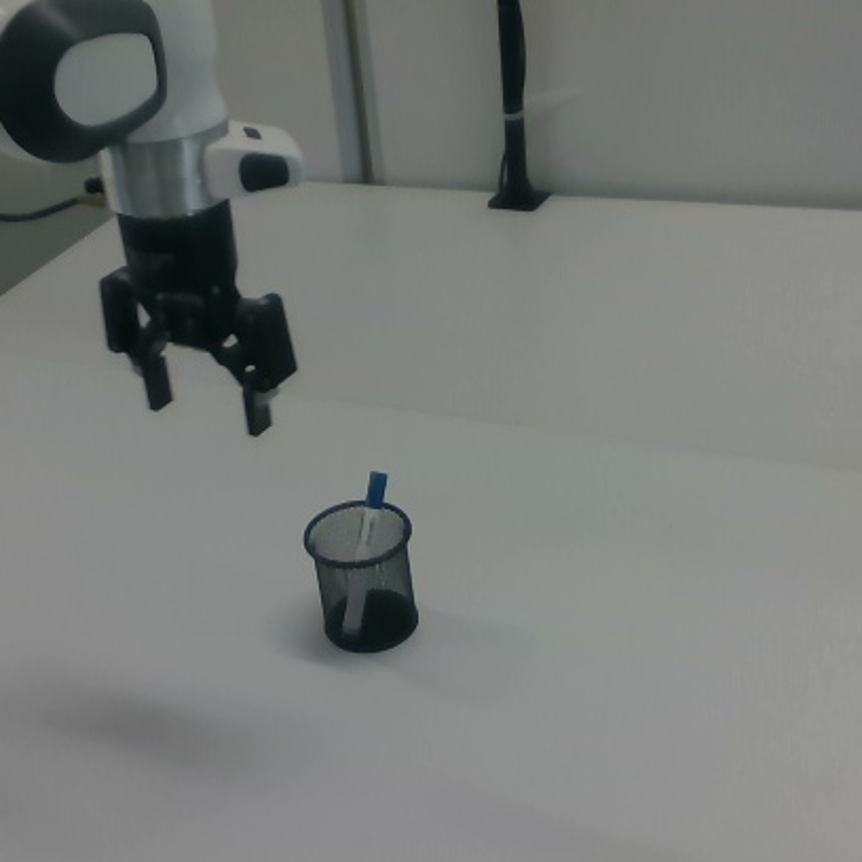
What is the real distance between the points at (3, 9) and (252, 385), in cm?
29.1
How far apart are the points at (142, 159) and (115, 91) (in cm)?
7.3
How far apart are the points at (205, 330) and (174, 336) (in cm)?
3.9
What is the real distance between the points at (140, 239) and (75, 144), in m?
0.116
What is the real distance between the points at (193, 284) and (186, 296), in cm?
3.1
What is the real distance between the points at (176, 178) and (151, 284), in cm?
7.9
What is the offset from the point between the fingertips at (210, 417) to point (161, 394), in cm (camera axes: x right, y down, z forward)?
-3.7, -1.8, 1.6
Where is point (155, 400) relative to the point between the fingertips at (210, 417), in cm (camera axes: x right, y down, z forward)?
-4.1, -1.3, 1.2
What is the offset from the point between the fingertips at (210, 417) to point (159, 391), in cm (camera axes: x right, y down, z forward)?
-3.9, -1.9, 1.4
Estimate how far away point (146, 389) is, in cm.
93.5
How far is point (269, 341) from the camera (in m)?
0.847
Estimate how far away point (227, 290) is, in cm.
85.1
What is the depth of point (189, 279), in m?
0.832
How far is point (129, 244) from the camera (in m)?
0.833
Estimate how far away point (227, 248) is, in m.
0.842
